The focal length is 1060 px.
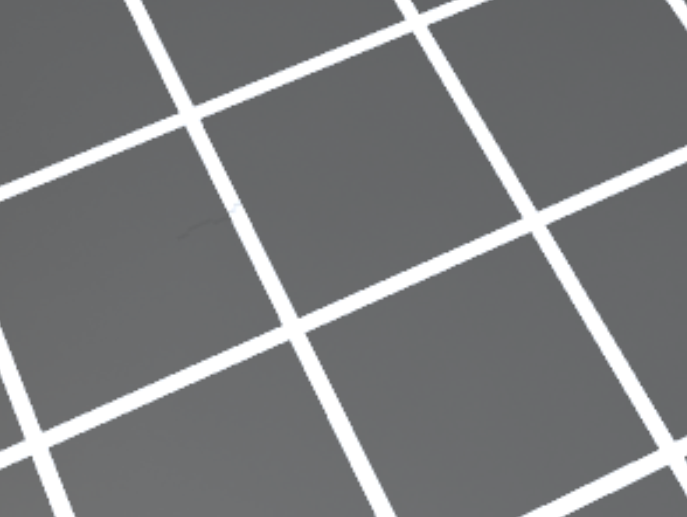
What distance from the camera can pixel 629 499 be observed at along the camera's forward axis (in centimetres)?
13.5

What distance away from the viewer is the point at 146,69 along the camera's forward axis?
164 millimetres

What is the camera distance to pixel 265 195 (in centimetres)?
15.5

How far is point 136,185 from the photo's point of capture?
0.16m

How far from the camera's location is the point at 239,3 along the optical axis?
169 millimetres

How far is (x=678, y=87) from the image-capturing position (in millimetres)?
161

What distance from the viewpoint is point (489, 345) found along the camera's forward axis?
144 millimetres
